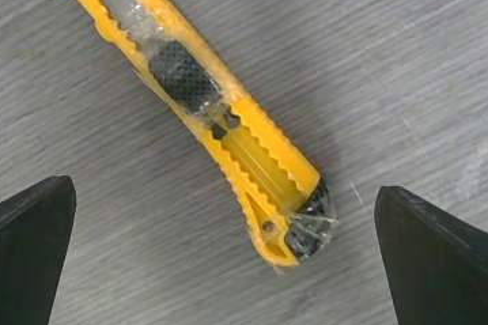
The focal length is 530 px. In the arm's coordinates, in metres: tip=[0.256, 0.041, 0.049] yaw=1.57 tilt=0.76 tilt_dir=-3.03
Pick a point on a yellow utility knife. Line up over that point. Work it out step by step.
Yellow utility knife: pixel (279, 189)
Going straight down, the gripper lands at: (231, 180)
Error right in the picture ≈ 0.016 m
Error up in the picture ≈ -0.002 m
Picture right, in the arm's axes = (cos(yaw), sin(yaw)) = (cos(1.57), sin(1.57)) = (0.001, 1.000)
Picture up, in the arm's axes = (-sin(yaw), cos(yaw)) = (-1.000, 0.001)
Move = error right × picture right + error up × picture up = 0.016 × (0.001, 1.000) + (-0.002) × (-1.000, 0.001) = (0.002, 0.016) m
New position = tip + move = (0.256, 0.041) + (0.002, 0.016) = (0.258, 0.057) m
Length of the move = √(0.002² + 0.016²) = 0.016 m
Already lined up (within 0.02 m)? 0.016 < 0.02, so yes
